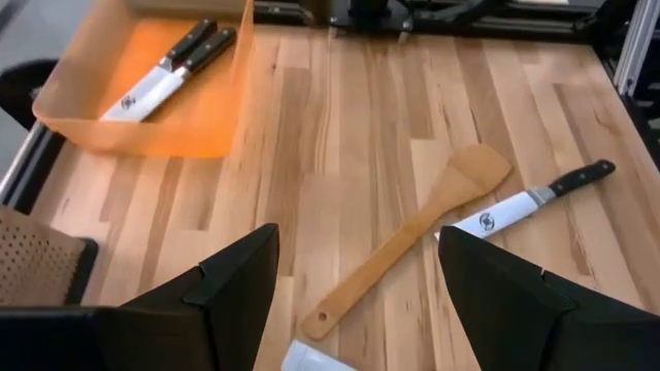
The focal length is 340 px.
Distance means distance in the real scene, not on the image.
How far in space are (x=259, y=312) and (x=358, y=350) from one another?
25.0cm

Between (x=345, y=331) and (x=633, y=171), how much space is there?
0.42 metres

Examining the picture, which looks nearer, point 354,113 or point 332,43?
point 354,113

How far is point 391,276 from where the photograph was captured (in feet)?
1.11

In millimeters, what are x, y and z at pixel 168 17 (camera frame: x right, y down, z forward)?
(-255, -268, 515)

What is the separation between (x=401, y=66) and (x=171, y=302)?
496mm

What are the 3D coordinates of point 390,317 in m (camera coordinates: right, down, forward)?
(0.056, 0.124, 0.320)

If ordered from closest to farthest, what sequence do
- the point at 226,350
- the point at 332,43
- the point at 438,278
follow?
1. the point at 226,350
2. the point at 438,278
3. the point at 332,43

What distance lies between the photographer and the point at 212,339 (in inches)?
2.38

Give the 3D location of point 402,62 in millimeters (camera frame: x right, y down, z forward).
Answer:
(105, -189, 498)

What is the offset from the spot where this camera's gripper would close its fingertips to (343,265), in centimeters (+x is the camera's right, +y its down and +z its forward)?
(0.2, 5.9, 23.3)

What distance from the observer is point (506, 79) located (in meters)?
0.49

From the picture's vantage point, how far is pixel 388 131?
0.43 meters

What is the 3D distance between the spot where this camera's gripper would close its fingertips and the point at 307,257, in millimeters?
244

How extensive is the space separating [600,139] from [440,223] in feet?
0.91

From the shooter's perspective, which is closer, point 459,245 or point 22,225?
point 459,245

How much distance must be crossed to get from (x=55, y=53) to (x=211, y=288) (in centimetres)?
52.6

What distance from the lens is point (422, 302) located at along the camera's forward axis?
328 mm

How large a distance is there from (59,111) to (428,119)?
0.44m

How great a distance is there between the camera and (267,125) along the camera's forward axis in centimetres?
42.6

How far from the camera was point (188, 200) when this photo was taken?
14.51 inches

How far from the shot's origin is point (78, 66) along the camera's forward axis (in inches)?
16.21

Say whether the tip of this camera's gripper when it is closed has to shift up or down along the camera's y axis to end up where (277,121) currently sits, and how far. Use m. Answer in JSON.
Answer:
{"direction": "up", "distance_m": 0.106}

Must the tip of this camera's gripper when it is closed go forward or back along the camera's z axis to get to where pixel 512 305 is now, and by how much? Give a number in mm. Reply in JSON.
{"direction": "back", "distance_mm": 38}

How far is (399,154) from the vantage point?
415 millimetres

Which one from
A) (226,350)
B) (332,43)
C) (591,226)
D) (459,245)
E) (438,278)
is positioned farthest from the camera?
(332,43)

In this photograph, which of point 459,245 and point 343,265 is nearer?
point 459,245
